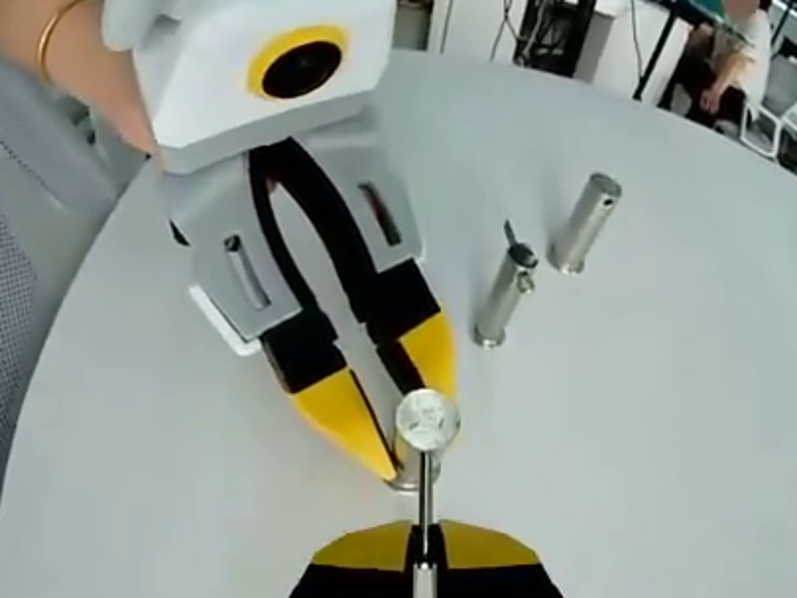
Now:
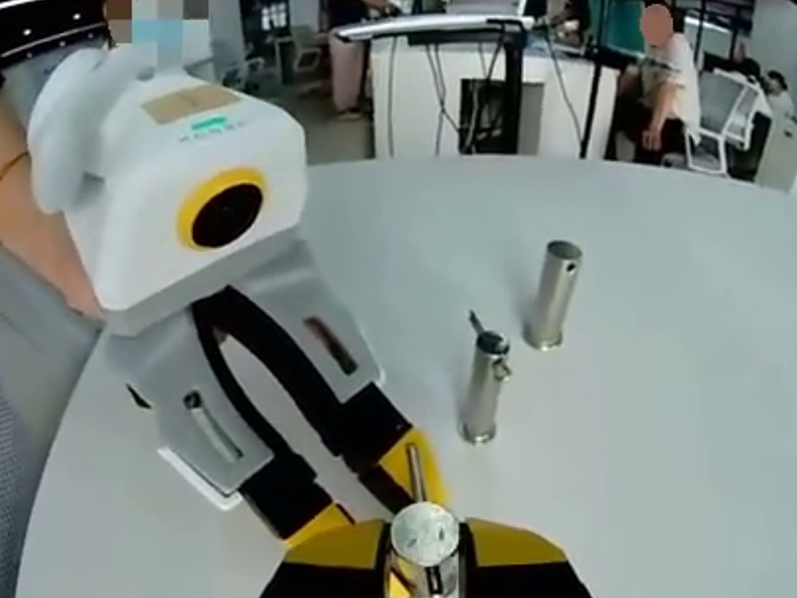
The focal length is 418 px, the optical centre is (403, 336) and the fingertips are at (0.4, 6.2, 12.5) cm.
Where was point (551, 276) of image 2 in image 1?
[587, 206]
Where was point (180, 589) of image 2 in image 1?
[186, 438]
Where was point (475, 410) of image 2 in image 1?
[492, 314]
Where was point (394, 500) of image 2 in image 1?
[405, 379]
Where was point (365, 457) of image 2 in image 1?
[387, 330]
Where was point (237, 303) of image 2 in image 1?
[295, 156]
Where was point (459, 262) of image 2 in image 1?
[501, 170]
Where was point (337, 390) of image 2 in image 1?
[376, 259]
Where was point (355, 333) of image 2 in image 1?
[405, 206]
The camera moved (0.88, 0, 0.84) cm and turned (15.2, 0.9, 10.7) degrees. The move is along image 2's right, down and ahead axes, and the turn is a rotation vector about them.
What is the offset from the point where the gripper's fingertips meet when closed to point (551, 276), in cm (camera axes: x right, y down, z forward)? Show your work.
Match in image 1: (587, 206)
Lens distortion: too large to triangulate
Estimated depth: about 20.9 cm
Right of the camera: about 7.8 cm
Down from the camera: about -3.2 cm
From the fingertips = (right, down, depth) - fingertips = (7.8, -3.2, 20.9) - (0.4, 6.2, 12.5) = (7.4, -9.4, 8.4) cm
Would the fingertips close on that exact spot? no
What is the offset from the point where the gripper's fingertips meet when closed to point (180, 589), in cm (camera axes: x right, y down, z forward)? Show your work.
Match in image 1: (186, 438)
Lens distortion: too large to triangulate
Estimated depth: about 14.1 cm
Right of the camera: about -10.0 cm
Down from the camera: about 11.3 cm
From the fingertips = (right, down, depth) - fingertips = (-10.0, 11.3, 14.1) - (0.4, 6.2, 12.5) = (-10.4, 5.1, 1.6) cm
Would the fingertips close on that exact spot? no
